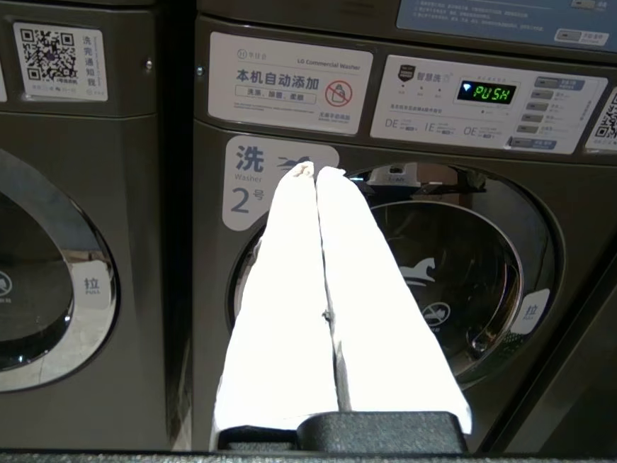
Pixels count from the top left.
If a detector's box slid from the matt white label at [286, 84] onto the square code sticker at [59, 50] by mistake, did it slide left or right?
Left.
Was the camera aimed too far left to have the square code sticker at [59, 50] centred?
No.
